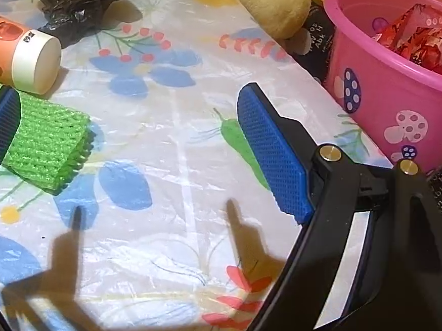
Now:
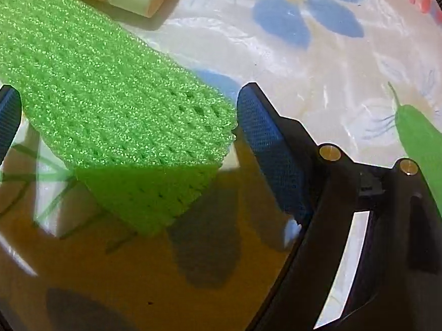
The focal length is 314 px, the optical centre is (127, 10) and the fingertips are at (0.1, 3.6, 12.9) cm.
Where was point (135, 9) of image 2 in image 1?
[30, 90]
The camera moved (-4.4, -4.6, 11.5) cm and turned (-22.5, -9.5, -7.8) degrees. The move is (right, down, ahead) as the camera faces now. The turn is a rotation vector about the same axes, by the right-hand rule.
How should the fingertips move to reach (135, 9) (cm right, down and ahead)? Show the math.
Same point in image 1: (30, 90)
Lens distortion: too large to triangulate
Depth: about 14.5 cm
Right of the camera = (x - centre x) * depth / focal length = (135 - 127) * 14.5 / 314 = 0.4 cm
Down from the camera = (y - centre y) * depth / focal length = (9 - 10) * 14.5 / 314 = 0.0 cm
From the fingertips = (right, down, depth) - fingertips = (0.4, 0.0, 14.5) - (0.1, 3.6, 12.9) = (0.3, -3.6, 1.6) cm
Is that point where the fingertips would close? no
